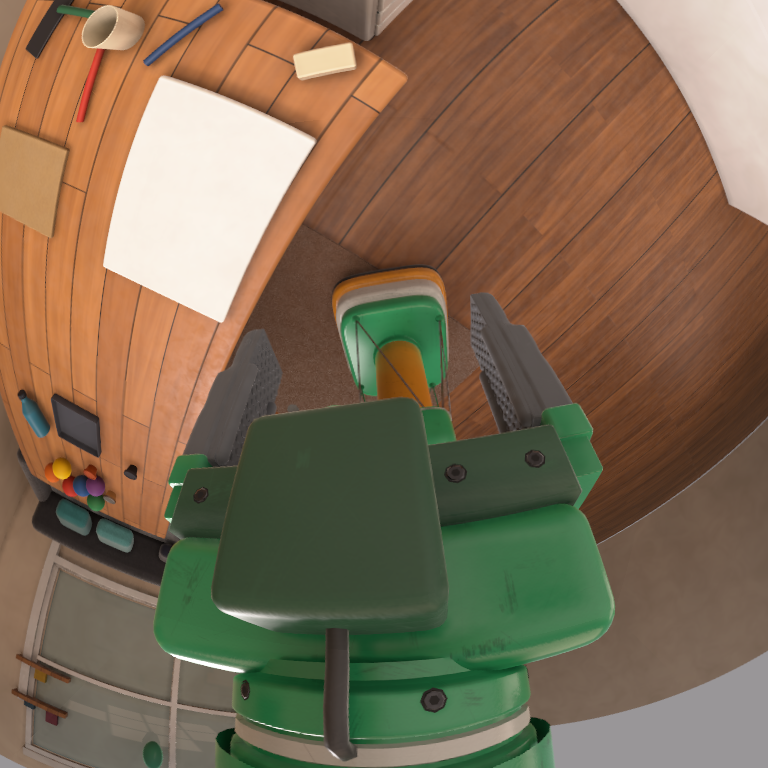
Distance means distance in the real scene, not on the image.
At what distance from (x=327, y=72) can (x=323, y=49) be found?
0.118ft

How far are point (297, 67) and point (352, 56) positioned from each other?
73 mm

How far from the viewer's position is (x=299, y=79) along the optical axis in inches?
12.92

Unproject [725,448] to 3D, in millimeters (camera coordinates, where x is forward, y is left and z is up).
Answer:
(2926, -4709, -889)

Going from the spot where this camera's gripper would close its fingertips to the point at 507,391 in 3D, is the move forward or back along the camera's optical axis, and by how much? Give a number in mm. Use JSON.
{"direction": "back", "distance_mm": 55}

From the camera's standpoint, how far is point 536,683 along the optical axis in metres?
3.836

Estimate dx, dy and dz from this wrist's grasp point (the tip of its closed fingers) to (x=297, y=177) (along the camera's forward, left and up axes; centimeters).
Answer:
(27.5, 12.2, 28.5)

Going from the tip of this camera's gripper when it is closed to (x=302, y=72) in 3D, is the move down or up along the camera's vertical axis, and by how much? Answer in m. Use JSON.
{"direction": "up", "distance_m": 0.386}

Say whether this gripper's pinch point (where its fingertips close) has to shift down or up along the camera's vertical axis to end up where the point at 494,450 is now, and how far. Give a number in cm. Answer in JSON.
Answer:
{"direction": "down", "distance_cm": 3.8}

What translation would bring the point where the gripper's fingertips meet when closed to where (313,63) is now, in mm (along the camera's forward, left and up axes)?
(140, 85, 396)

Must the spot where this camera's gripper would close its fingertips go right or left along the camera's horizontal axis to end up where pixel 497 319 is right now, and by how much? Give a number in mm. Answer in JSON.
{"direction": "right", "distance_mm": 51}

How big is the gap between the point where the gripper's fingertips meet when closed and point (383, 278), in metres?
1.141

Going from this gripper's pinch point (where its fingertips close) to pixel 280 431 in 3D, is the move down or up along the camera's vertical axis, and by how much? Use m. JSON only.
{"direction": "down", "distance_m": 0.031}

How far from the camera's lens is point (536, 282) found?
140.4 cm

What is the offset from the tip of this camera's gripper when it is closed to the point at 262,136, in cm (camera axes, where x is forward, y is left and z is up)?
(20.9, 16.3, 32.2)

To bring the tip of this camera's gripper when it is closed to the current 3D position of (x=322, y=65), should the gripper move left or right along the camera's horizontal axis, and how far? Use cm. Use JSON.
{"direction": "left", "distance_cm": 7.4}

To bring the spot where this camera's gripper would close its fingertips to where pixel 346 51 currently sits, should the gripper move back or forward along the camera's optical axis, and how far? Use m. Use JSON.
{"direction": "forward", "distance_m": 0.132}

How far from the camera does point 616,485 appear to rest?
2.937m

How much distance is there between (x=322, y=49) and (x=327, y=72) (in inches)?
1.43

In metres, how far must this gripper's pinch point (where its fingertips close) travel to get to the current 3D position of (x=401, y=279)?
1.144
